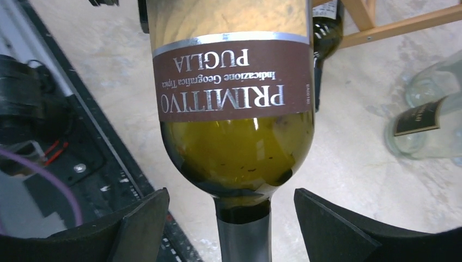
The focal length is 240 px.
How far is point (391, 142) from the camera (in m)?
0.38
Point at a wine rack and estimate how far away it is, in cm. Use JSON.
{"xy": [400, 27], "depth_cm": 30.3}
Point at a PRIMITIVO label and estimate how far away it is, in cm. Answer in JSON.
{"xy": [233, 76], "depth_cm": 8.3}
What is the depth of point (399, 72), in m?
0.42
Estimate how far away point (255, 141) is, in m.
0.09
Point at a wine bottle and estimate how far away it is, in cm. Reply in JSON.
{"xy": [424, 132], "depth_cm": 31.4}
